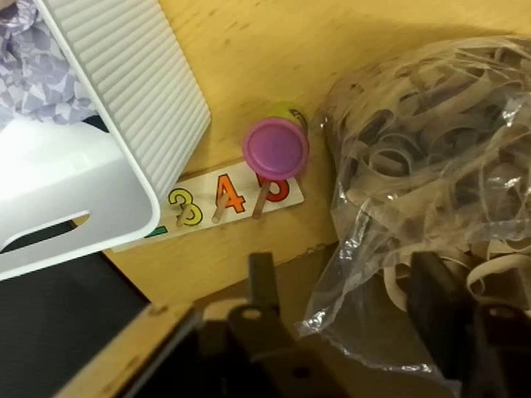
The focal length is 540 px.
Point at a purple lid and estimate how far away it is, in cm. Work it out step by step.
Position in the image: (274, 142)
Edge pixels: (247, 134), (305, 163)
Size in pixels = sqrt((305 - 247)^2 + (163 - 134)^2) = 65 px
True size ≈ 5.0 cm
Depth = focal length * true size / size in pixels = 540 * 5.0 / 65 = 41.5 cm
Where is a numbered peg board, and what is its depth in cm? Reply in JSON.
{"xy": [196, 192], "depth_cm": 50.7}
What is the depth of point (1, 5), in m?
0.356
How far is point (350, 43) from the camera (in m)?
0.410
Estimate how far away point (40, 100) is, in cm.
44.3
